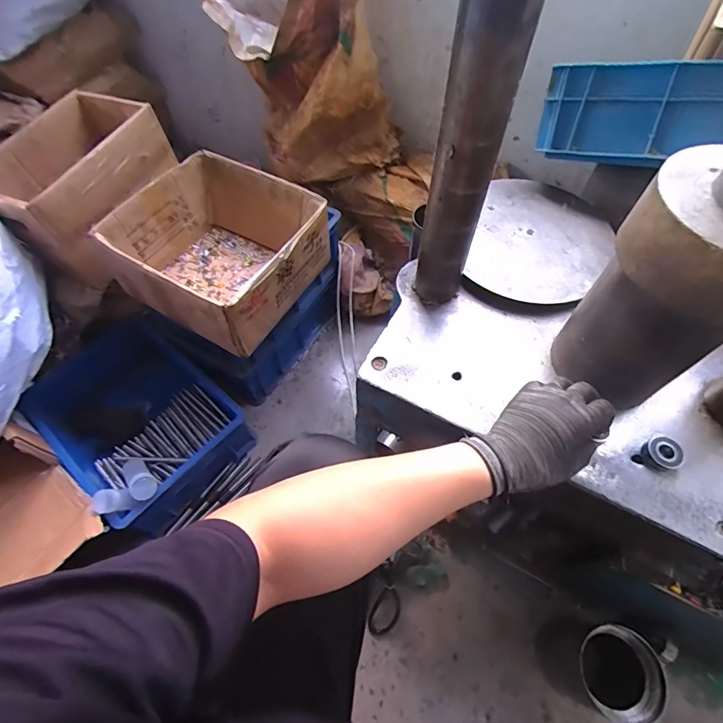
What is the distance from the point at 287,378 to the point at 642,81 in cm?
85.9

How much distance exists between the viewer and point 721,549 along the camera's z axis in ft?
1.417

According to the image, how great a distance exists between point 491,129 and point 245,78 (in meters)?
1.256

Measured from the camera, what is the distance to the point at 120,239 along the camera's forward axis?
713 mm

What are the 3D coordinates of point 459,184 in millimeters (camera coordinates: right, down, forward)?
(105, -189, 440)

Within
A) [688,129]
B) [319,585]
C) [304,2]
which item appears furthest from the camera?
[304,2]

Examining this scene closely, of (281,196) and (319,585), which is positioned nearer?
(319,585)

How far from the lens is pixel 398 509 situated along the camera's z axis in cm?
38.8

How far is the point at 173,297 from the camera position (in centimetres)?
66.7

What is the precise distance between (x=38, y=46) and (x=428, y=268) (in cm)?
122.8

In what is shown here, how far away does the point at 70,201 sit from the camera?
69.5 centimetres

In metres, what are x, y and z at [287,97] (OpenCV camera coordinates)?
(-0.183, -0.657, 1.024)

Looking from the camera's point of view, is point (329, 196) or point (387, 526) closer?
point (387, 526)

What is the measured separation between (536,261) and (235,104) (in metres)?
1.213

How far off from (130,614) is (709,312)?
473 mm

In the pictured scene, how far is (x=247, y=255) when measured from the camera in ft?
2.795

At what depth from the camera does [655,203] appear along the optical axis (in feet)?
1.115

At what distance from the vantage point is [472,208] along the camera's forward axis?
1.537 ft

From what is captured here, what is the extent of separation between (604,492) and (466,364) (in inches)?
8.42

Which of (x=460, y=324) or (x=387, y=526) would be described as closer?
(x=387, y=526)

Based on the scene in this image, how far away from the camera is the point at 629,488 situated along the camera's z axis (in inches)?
18.32

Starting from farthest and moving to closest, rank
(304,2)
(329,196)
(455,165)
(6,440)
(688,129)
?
(329,196), (304,2), (6,440), (688,129), (455,165)

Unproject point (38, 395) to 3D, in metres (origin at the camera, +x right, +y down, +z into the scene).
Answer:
(-0.667, 0.070, 0.849)
